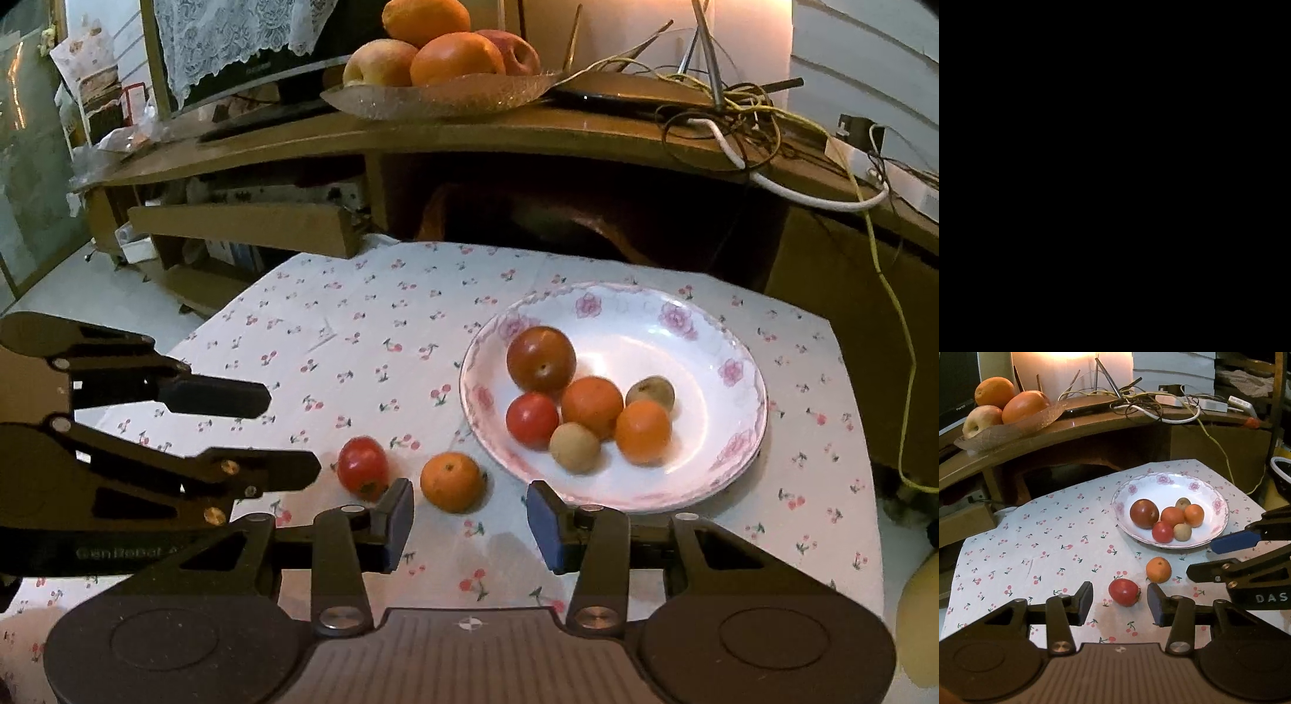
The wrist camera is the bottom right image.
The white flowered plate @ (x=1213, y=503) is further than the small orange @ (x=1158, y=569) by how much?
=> My estimate is 8 cm.
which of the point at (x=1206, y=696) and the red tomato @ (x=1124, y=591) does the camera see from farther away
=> It would be the red tomato @ (x=1124, y=591).
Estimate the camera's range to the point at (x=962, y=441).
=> I'd estimate 24 cm.
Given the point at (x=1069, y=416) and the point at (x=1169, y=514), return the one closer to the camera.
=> The point at (x=1169, y=514), it seems.
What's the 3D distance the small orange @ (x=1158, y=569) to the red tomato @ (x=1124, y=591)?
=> About 5 cm apart.
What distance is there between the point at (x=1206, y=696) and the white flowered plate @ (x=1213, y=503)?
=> ~31 cm
